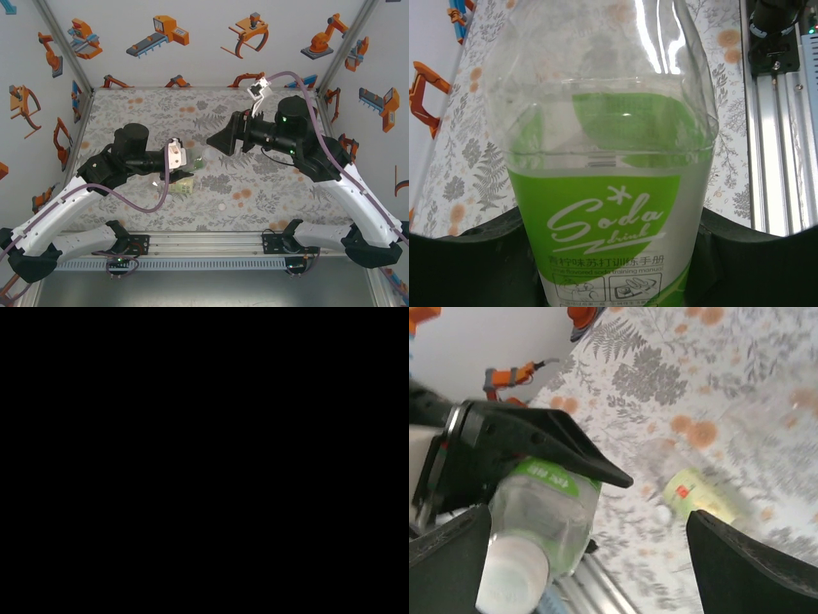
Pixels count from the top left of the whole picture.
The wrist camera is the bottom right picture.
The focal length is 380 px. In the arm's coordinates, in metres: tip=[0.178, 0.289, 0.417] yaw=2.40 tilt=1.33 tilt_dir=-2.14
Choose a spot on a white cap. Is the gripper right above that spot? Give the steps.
White cap: pixel (510, 585)
Where the gripper would land: (782, 594)
Error right in the picture ≈ -0.039 m
Error up in the picture ≈ -0.024 m, ignoring height (the point only appears above the landing spot because of the viewpoint)
Picture right, in the arm's axes = (cos(yaw), sin(yaw)) = (cos(2.40), sin(2.40)) = (-0.737, 0.675)
Picture up, in the arm's axes = (-sin(yaw), cos(yaw)) = (-0.675, -0.737)
Move = error right · picture right + error up · picture up = -0.039 · (-0.737, 0.675) + (-0.024) · (-0.675, -0.737) = (0.045, -0.009) m
New position = tip + move = (0.178, 0.289) + (0.045, -0.009) = (0.223, 0.280) m
Length of the move = √(0.045² + (-0.009)²) = 0.046 m
Lined up (within 0.02 m)? 0.046 ≥ 0.02, so no
